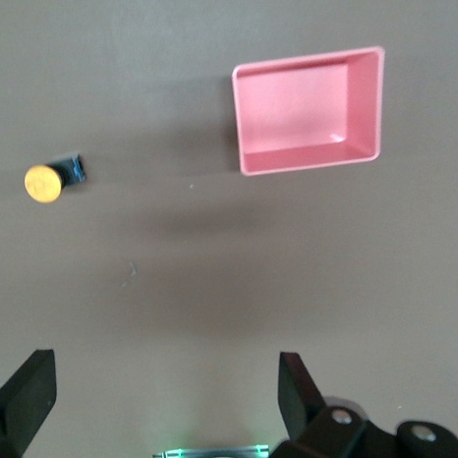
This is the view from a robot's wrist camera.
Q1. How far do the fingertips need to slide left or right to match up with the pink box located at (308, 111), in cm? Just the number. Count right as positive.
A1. +14.5

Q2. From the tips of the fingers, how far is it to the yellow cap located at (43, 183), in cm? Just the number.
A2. 29.1

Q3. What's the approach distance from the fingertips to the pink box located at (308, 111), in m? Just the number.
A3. 0.299

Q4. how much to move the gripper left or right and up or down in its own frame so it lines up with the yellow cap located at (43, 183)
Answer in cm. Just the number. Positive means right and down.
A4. (-14.5, -7.4)

